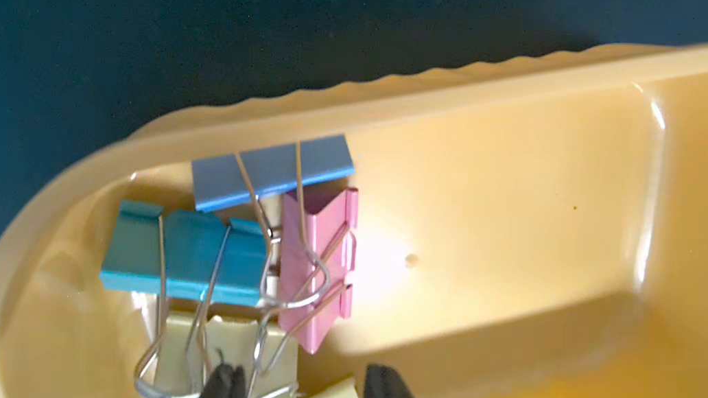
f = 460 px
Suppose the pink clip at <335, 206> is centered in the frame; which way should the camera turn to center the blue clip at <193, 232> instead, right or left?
Left

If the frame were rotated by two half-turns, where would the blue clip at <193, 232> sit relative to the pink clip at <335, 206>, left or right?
Left

